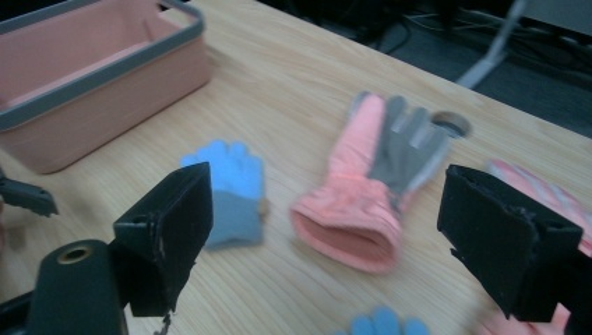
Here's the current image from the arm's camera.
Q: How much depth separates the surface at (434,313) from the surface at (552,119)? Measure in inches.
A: 39.4 in.
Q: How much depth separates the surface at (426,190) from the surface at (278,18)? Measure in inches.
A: 9.6 in.
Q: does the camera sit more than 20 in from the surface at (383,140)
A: No.
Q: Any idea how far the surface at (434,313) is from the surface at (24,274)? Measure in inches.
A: 13.8 in.
